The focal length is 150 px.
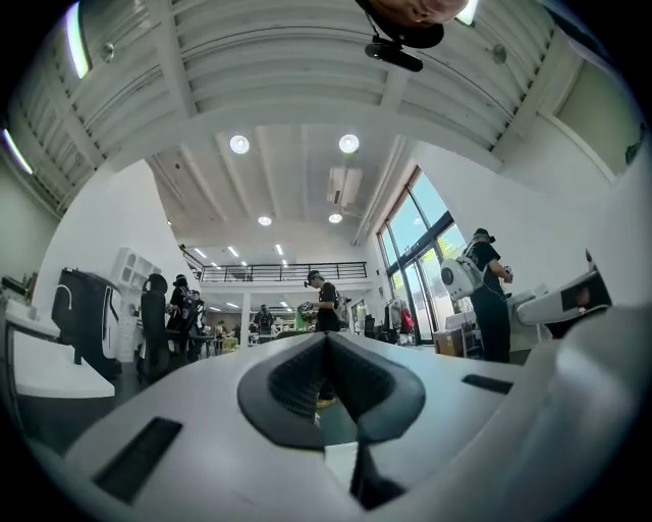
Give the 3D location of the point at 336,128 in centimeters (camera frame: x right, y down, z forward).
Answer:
(37.6, -373.8, 365.2)

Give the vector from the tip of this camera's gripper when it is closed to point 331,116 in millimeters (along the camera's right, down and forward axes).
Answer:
(60, -1262, 923)

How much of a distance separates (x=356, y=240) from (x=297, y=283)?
122.45 inches

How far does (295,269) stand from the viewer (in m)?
6.307

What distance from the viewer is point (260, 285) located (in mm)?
5845

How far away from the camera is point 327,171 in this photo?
4.922 meters

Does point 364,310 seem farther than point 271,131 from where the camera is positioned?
Yes

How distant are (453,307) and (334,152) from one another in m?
5.320

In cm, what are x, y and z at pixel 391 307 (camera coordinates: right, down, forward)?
(200.3, 145.0, 418.8)

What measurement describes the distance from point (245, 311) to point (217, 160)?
5.727 meters

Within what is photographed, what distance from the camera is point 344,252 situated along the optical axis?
21.973 ft

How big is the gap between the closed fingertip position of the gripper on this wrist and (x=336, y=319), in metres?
1.730

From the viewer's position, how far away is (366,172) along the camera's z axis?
4.866m

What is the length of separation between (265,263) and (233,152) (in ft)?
15.645

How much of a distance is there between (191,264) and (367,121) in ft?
25.151

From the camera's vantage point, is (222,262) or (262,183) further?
(222,262)

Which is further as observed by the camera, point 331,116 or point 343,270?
point 343,270

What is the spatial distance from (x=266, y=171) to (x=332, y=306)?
5.201 metres

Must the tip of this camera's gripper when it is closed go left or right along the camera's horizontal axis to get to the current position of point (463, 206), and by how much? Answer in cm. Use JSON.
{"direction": "right", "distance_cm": 242.8}

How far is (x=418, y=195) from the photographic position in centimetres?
365.8

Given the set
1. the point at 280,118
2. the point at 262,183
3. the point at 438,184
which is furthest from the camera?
the point at 262,183

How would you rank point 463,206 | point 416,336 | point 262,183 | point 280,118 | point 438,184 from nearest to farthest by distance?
point 280,118 → point 463,206 → point 438,184 → point 416,336 → point 262,183

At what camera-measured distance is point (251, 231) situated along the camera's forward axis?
6.566m

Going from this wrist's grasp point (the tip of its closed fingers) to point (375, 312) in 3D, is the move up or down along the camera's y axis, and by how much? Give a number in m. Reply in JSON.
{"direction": "down", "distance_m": 2.055}

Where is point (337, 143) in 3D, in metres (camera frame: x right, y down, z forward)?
(0.429, -3.518, 4.038)

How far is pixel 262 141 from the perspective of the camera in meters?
3.953

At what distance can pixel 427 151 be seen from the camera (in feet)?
8.756
